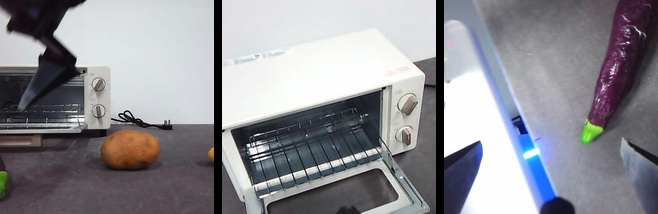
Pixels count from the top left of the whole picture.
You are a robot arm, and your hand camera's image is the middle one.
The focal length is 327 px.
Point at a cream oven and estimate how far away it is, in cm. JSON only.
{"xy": [306, 72], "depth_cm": 57.4}
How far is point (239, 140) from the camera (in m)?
0.578
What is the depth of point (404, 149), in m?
0.670
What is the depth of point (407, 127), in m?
0.624
